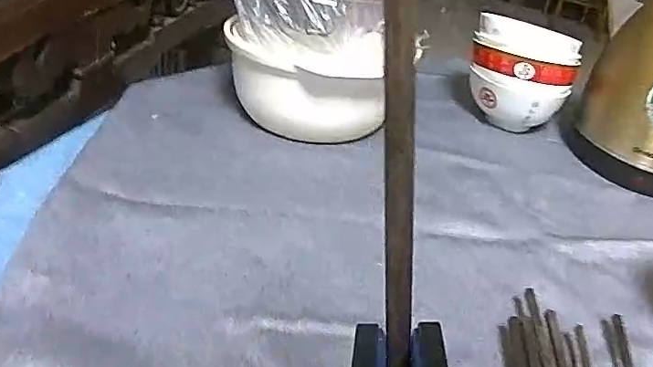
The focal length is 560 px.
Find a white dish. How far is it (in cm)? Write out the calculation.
Pixel: (513, 107)
Edges: (471, 94), (556, 112)
Size in pixels = √((556 - 471)² + (112 - 94)²) = 87 px
True size ≈ 9.3 cm
Depth = focal length × true size / size in pixels = 560 × 9.3 / 87 = 59.9 cm
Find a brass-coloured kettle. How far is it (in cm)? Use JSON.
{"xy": [650, 110], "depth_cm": 50.3}
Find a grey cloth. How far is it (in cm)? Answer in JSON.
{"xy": [194, 279], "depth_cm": 32.8}
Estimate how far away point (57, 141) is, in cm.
41.9
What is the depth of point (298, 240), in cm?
38.1
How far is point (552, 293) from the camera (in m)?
0.379
